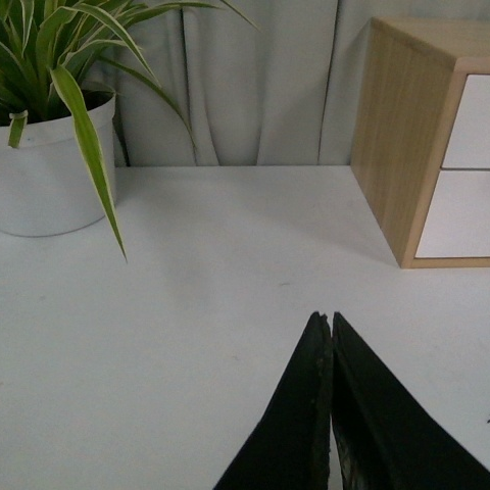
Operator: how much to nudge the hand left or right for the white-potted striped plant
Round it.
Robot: 9 inches left
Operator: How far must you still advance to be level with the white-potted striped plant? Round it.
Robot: 12 inches
